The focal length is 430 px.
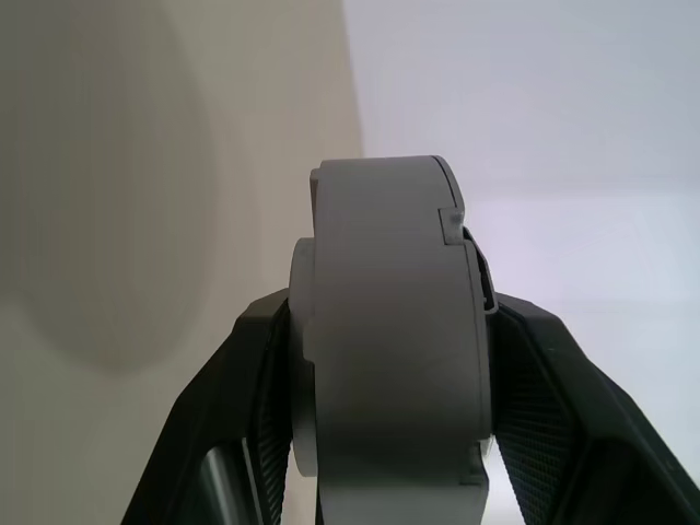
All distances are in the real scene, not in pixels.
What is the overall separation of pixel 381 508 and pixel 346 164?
0.215ft

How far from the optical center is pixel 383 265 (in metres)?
0.074

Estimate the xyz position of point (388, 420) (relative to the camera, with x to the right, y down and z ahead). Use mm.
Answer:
(6, 24, 66)

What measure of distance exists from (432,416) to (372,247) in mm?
29

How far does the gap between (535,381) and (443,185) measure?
4.0cm

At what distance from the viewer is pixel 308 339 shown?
6.9 cm

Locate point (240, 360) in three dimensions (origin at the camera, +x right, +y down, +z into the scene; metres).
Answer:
(-0.017, 0.015, 0.068)

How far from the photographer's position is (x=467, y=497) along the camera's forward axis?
0.226 ft

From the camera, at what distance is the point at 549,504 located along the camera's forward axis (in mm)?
65

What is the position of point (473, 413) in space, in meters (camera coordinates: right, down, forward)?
(0.019, 0.023, 0.065)

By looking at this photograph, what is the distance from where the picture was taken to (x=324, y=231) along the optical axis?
0.080 m

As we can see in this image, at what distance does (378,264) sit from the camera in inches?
2.93

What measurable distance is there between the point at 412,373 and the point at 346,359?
0.010 metres

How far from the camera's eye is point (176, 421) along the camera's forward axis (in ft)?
0.203

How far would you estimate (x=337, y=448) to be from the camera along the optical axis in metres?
0.067

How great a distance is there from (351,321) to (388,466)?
0.023 meters

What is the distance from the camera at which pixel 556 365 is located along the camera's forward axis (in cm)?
6.4
